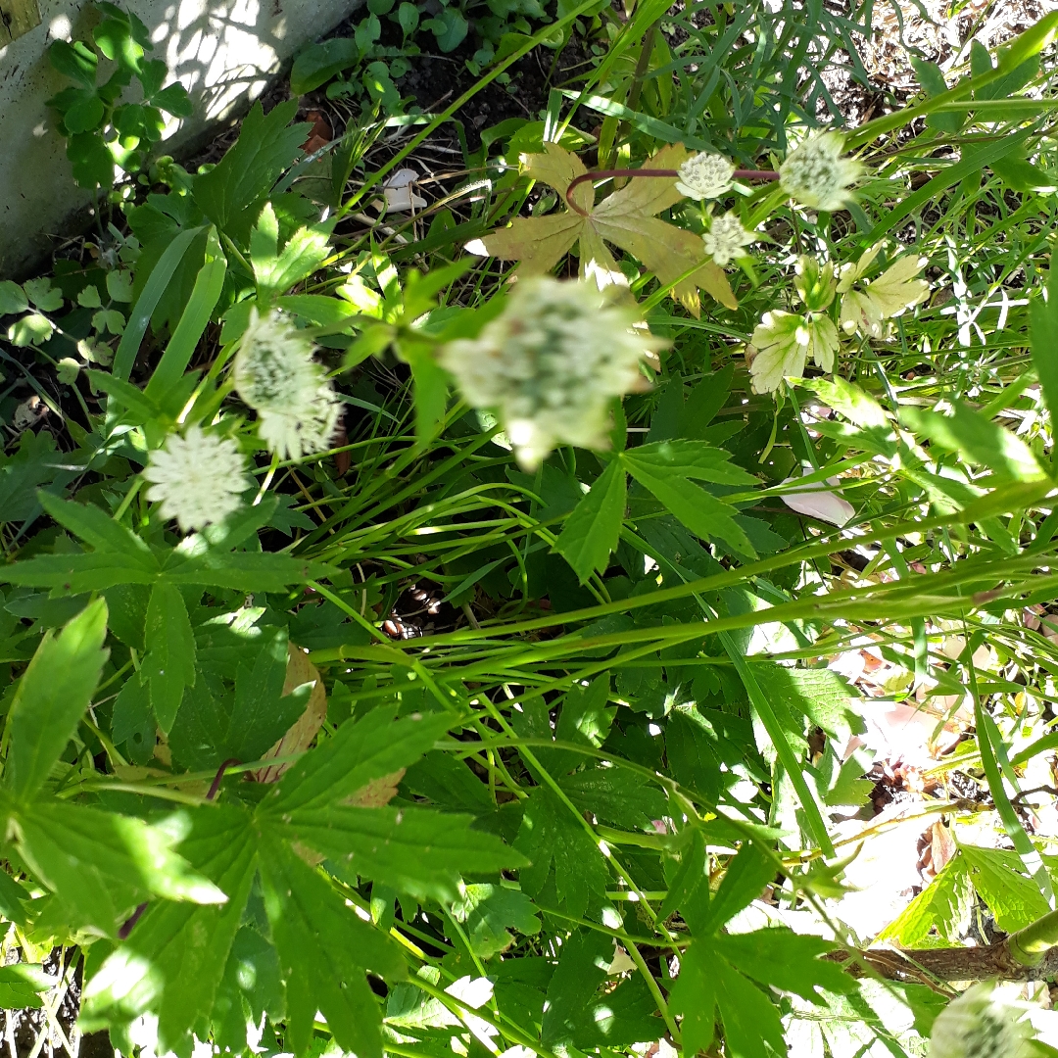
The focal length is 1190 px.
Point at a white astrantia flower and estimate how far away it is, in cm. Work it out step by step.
Position in the image: (553, 365)
Endpoints: (471, 404), (636, 320)
Apparent size = sqrt((636 - 471)^2 + (404 - 320)^2) = 185 px
True size: about 3.1 cm
Depth = focal length * true size / apparent size = 1190 * 3.1 / 185 = 19.9 cm
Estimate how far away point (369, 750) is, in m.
0.264
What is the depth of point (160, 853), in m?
0.243
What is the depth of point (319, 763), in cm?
26.8
